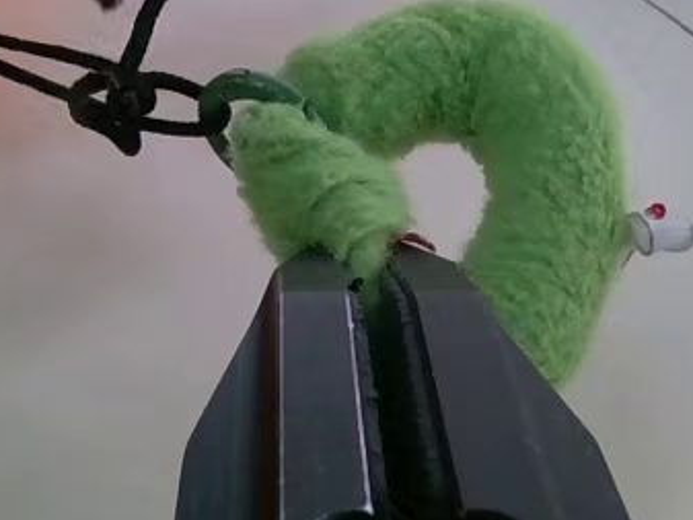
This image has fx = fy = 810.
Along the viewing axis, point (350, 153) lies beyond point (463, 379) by 3.6 cm.
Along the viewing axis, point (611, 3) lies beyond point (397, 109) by 17.5 cm.
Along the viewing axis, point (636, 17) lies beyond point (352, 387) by 22.4 cm.
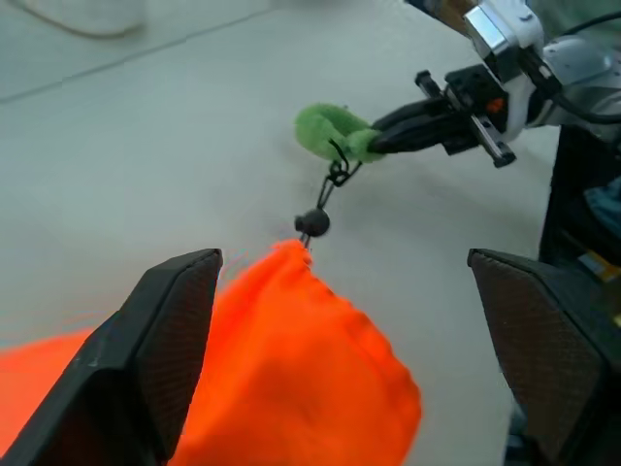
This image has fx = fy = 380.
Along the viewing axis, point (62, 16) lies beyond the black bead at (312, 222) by 7.3 cm.
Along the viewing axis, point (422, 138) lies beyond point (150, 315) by 21.9 cm.
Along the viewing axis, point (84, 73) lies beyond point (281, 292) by 12.6 cm.
